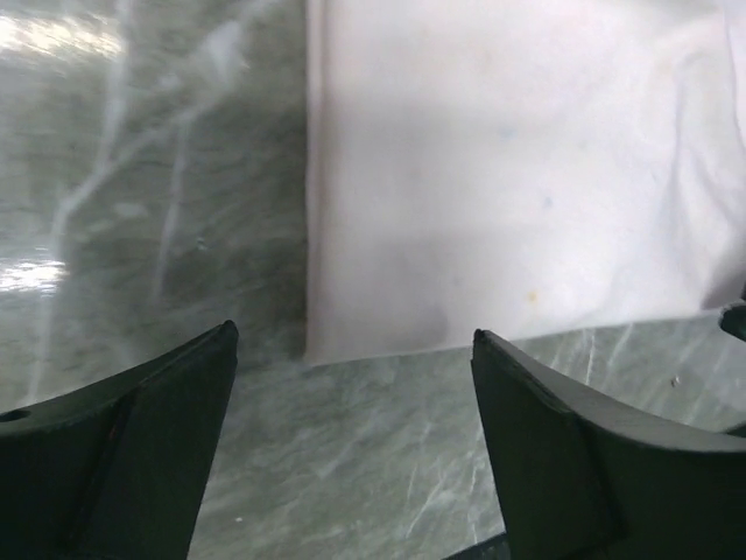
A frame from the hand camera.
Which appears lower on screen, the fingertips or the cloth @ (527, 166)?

the fingertips

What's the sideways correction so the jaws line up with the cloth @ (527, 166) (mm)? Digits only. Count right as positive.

72

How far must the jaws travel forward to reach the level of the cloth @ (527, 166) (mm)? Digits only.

82

